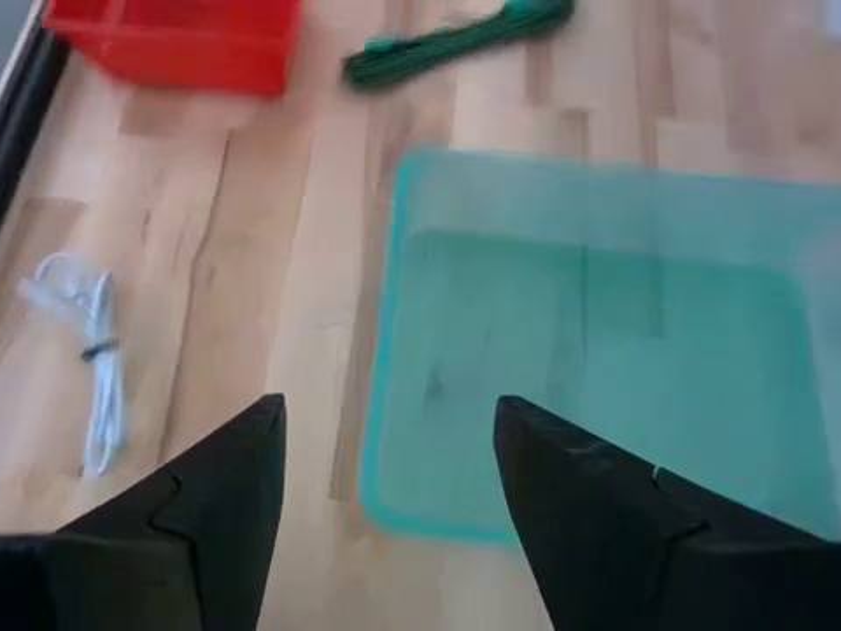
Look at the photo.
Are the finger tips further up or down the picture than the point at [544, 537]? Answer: up
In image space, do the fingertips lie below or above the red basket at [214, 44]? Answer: below
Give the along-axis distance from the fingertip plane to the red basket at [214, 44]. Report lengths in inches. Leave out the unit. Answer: 10.7
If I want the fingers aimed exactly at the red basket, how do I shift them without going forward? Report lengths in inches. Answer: 3.4 to the left / 3.7 up
